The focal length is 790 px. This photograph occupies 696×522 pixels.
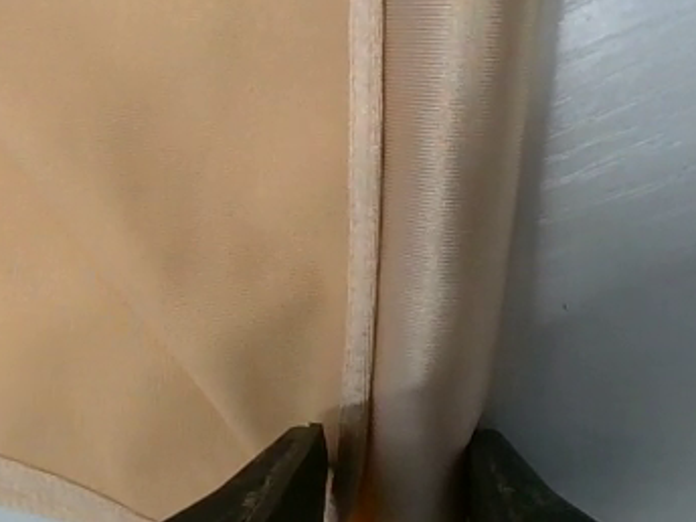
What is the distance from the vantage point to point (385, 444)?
140mm

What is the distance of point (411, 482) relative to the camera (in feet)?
0.454

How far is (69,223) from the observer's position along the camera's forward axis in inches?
6.74

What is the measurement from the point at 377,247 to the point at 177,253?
1.72 inches

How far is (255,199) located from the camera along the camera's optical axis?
0.491 feet

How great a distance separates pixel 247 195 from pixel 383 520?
2.55 inches

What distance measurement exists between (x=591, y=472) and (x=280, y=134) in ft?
0.269

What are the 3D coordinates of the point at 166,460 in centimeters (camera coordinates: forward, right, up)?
(18.1, -4.1, -4.6)

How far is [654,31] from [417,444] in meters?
0.076

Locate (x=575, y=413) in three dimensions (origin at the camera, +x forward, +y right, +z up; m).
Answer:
(0.135, 0.040, -0.027)

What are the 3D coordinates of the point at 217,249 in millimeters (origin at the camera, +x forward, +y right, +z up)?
(155, -25, 2)

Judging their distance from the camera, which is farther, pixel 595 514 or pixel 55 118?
pixel 55 118

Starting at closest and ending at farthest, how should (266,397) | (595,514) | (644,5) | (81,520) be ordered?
1. (644,5)
2. (595,514)
3. (266,397)
4. (81,520)

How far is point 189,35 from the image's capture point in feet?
0.481

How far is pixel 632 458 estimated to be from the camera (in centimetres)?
13.2

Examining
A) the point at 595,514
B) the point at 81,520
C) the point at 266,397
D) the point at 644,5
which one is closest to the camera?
the point at 644,5

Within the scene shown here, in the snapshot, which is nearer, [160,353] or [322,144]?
[322,144]

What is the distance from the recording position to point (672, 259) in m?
0.121

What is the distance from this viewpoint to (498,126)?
12.4 centimetres

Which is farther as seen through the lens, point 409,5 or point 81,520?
point 81,520

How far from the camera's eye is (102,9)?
15.3 cm

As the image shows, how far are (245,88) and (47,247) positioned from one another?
63 millimetres

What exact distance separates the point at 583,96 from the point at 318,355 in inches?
2.66
